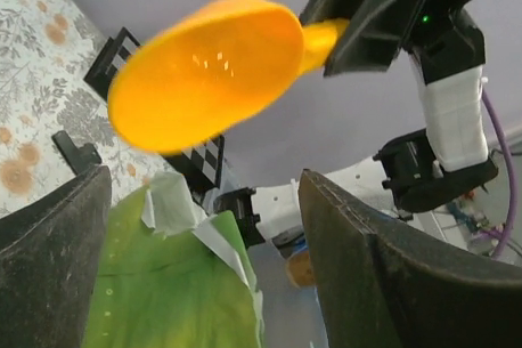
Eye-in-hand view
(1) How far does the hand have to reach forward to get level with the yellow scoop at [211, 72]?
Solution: 2.2 inches from the fingertips.
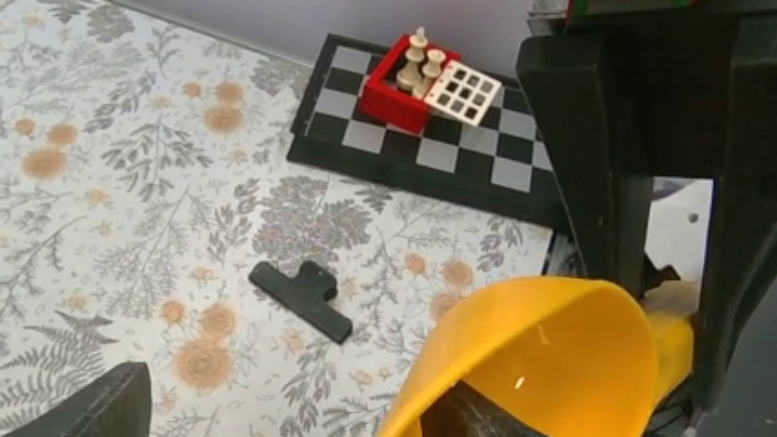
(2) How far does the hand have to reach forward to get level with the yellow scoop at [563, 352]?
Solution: 0.8 inches from the fingertips.
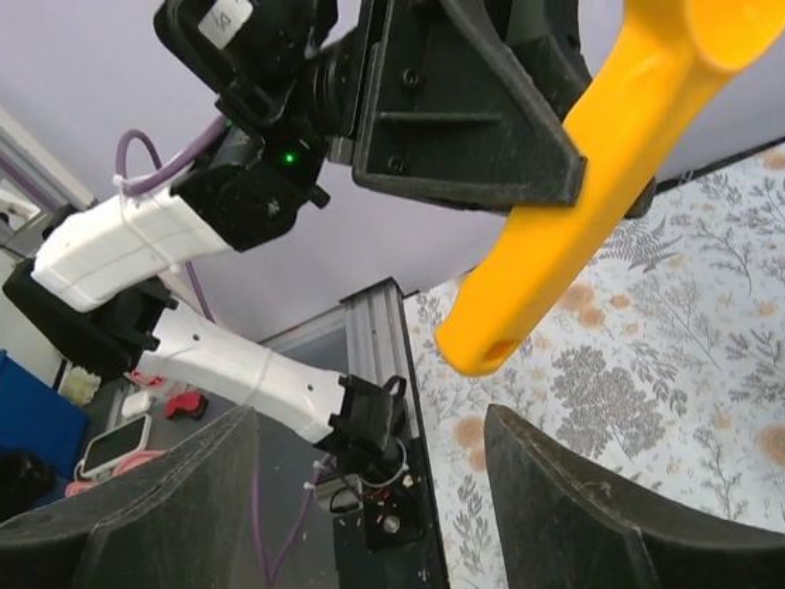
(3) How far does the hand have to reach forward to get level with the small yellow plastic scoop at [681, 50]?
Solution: 2.1 inches from the fingertips.
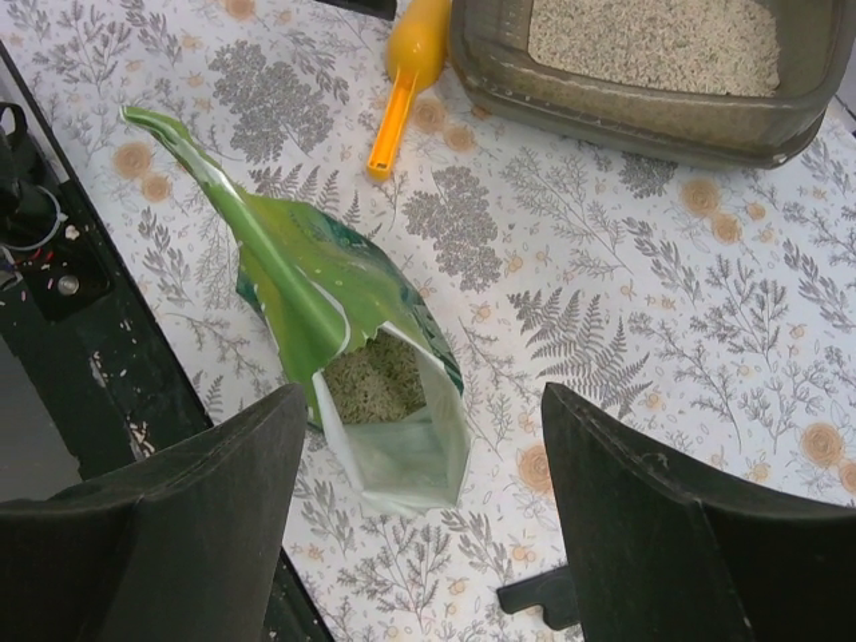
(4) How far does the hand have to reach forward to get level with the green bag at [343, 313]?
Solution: 2.6 inches from the fingertips.
